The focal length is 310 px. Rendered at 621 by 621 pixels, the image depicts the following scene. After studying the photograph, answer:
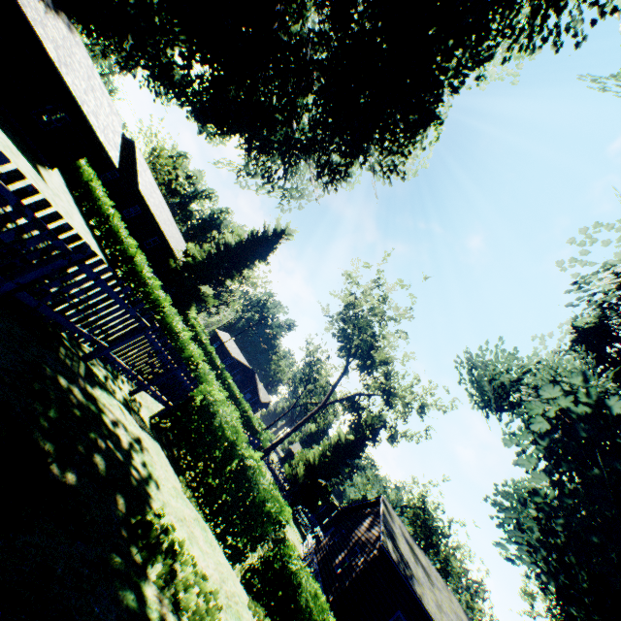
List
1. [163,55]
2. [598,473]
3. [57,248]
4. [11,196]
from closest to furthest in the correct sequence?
[11,196] → [57,248] → [598,473] → [163,55]

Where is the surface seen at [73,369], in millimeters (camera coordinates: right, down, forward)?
(-3647, 902, 4773)

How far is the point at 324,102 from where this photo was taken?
13.1 m

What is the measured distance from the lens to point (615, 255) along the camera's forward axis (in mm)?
12086

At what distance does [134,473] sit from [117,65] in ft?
147

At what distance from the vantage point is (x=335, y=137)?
14.2 metres

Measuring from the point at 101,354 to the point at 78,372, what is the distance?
1.15 meters

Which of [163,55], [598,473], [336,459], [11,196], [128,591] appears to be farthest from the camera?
[336,459]

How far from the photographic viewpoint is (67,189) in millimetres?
21656

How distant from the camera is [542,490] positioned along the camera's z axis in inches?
389

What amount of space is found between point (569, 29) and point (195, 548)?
55.2 feet

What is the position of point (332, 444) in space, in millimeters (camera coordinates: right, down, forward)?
(2769, 17042, 39375)

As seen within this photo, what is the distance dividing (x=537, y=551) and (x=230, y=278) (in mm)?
38656

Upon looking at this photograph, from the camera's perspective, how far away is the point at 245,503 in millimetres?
9070

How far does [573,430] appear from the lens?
921cm

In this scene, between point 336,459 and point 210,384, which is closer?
point 210,384

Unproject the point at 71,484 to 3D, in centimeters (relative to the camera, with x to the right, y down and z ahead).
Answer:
(-214, 156, 278)

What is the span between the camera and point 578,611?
30.8ft

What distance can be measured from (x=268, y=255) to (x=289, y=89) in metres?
26.0

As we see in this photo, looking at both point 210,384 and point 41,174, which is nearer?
point 210,384

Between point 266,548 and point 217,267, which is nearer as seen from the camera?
point 266,548

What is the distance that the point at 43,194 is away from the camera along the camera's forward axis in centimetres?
1436

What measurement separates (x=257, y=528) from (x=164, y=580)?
6.68m
